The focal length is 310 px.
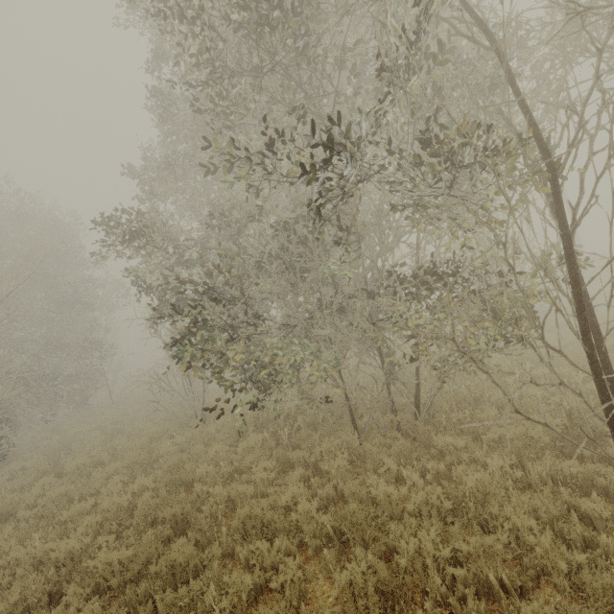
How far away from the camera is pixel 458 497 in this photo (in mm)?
4746

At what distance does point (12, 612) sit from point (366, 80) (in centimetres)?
1317

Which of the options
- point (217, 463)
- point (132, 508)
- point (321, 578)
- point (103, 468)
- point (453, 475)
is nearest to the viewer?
point (321, 578)

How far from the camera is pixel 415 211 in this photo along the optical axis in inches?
249

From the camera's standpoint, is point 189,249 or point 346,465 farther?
point 189,249

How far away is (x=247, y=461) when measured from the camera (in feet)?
24.0

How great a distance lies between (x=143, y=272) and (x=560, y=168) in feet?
32.1

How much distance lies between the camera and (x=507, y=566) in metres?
3.56

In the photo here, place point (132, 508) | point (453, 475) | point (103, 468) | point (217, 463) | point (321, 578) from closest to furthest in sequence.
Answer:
point (321, 578) → point (453, 475) → point (132, 508) → point (217, 463) → point (103, 468)

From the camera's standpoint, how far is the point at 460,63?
6.75m

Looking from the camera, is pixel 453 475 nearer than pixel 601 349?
No

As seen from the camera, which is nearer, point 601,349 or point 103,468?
point 601,349

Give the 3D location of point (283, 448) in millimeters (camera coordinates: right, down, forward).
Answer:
(-636, 3832, 8312)

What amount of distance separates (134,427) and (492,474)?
49.6ft

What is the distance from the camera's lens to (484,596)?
3463 mm

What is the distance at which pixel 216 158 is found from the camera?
10.2 m

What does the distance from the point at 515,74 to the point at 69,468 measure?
52.7 ft

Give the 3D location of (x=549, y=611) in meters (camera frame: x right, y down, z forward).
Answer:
(2.26, 2.84, 2.87)

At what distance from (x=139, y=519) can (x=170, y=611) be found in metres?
2.41

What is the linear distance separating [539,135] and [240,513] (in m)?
7.27

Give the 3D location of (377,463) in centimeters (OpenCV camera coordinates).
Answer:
(143, 318, 623)

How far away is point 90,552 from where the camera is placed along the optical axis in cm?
506

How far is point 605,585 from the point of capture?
3.04 m
